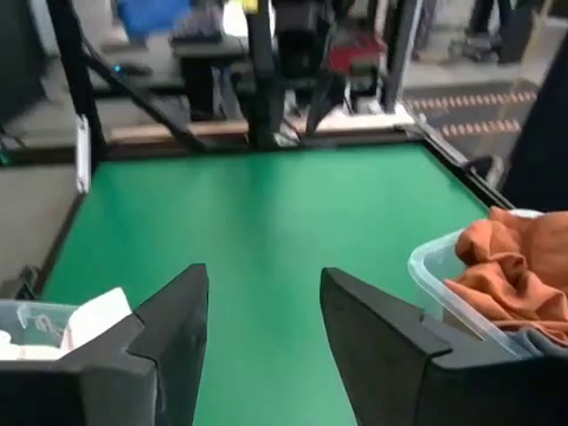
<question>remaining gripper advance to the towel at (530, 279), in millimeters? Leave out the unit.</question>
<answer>178</answer>
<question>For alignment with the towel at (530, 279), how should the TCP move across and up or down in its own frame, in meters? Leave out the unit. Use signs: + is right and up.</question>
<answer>[0.238, -0.104]</answer>
